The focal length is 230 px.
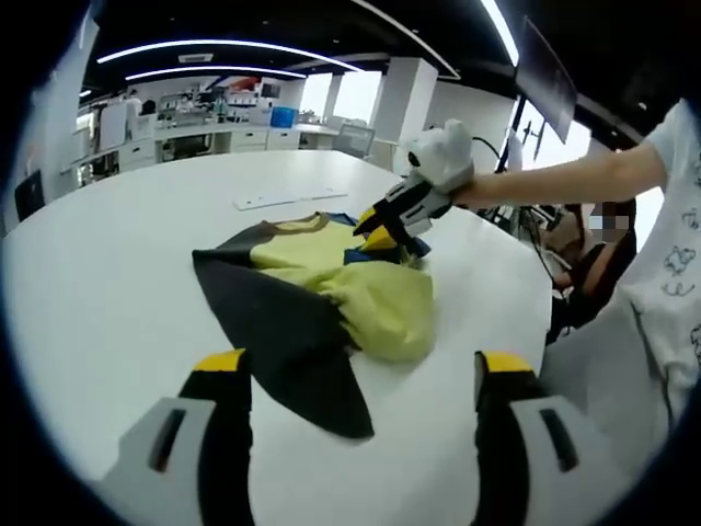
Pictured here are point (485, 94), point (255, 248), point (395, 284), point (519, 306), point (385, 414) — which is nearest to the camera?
point (385, 414)

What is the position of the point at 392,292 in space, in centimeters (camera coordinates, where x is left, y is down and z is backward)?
(-3.6, 3.8, -24.7)

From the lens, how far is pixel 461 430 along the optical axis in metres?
0.164

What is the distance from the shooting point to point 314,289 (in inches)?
10.06

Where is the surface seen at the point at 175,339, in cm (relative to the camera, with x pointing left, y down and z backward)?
(19.5, 8.7, -17.5)

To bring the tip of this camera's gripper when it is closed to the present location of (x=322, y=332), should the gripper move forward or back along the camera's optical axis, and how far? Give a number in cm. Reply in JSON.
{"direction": "forward", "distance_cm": 8.6}

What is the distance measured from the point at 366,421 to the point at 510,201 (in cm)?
30.7

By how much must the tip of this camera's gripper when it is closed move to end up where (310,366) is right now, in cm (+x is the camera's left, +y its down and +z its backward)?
(4.3, 5.0, -6.9)

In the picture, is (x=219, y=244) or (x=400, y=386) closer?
(x=400, y=386)

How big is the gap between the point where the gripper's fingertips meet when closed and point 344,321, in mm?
104

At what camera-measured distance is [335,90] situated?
530.5cm

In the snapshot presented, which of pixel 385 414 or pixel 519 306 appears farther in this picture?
pixel 519 306

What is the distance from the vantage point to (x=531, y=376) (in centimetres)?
6.8

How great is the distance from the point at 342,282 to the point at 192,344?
0.600 feet

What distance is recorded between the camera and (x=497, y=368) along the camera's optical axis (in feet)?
0.264

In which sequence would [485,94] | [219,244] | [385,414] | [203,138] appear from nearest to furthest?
1. [385,414]
2. [219,244]
3. [203,138]
4. [485,94]

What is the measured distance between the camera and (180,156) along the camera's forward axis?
6.864 ft

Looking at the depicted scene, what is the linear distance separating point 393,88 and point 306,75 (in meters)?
4.013

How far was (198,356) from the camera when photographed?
17.1 centimetres

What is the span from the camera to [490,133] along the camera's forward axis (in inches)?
148.10

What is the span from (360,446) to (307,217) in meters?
0.398

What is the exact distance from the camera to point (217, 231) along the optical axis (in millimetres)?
348

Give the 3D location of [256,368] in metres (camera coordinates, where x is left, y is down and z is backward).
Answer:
(0.097, 0.104, -0.183)

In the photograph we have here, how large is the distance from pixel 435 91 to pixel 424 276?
18.793 ft

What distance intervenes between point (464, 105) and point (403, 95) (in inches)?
60.84

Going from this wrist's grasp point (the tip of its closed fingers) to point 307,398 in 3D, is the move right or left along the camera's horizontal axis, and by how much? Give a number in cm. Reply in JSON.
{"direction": "left", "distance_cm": 4.4}

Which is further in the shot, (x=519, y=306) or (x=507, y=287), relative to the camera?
(x=507, y=287)
